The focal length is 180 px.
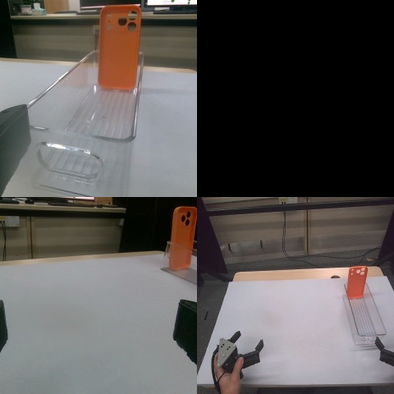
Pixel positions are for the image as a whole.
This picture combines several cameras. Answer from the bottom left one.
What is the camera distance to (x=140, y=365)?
20.9 cm

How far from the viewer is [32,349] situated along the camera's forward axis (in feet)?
0.661

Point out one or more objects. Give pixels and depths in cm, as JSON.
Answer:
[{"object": "case", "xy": [184, 237], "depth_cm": 49.7}]

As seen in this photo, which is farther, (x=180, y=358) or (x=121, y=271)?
(x=121, y=271)

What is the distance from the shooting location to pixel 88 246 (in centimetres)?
176.9

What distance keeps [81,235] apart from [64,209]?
1.295 feet

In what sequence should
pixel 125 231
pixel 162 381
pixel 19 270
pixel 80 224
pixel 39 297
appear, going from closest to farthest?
pixel 162 381 → pixel 39 297 → pixel 19 270 → pixel 125 231 → pixel 80 224

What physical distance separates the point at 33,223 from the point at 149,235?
0.948m

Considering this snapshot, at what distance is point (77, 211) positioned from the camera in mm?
1311

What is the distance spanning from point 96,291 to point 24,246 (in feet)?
4.221

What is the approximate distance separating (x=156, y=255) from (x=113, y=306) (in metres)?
0.376

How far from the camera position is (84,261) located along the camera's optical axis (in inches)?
19.01

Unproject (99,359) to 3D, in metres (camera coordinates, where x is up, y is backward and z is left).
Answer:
(-0.073, -0.207, -0.001)

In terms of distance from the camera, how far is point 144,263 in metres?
0.525

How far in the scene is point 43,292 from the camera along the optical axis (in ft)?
1.033

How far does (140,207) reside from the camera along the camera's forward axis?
4.557 feet

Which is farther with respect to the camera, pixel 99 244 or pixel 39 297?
pixel 99 244

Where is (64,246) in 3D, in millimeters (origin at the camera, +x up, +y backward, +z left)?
(452, -1621, 317)
